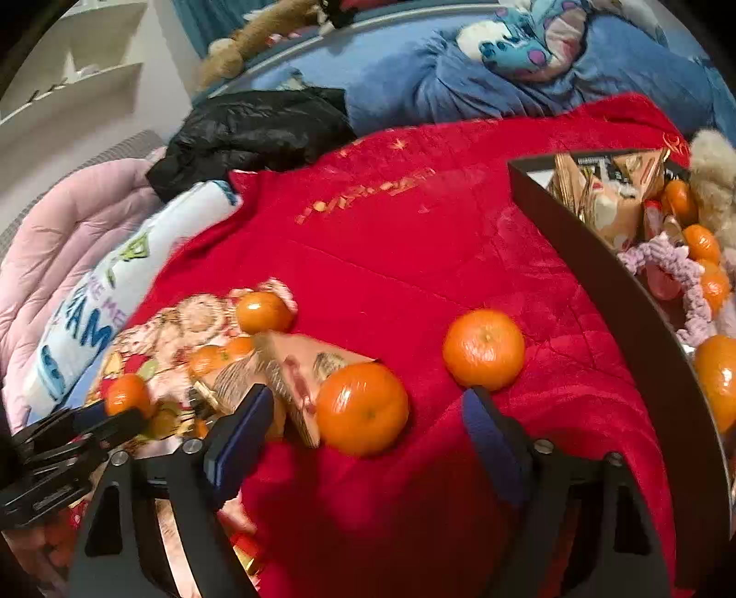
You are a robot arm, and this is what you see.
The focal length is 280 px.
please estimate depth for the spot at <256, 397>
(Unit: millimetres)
93mm

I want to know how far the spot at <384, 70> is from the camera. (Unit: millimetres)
465mm

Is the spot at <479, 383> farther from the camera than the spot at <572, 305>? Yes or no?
no

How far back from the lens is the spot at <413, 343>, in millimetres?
155mm

